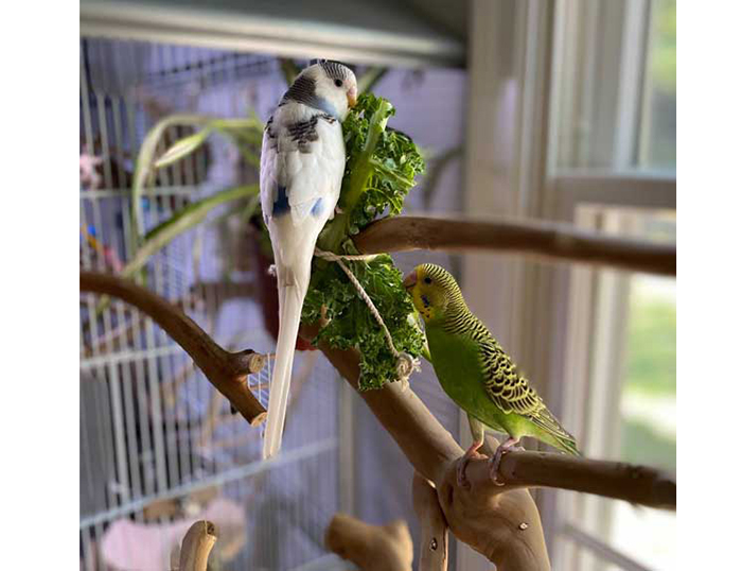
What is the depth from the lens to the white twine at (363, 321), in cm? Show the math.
Opposite edges: (365, 258), (365, 389)
True span across the view ~ 5.2 cm
Span in pixels = 389 - 258 = 131 px
Focal length ~ 570 px
Distance from the camera = focal length * true span / span in pixels = 570 * 5.2 / 131 = 22.6 cm
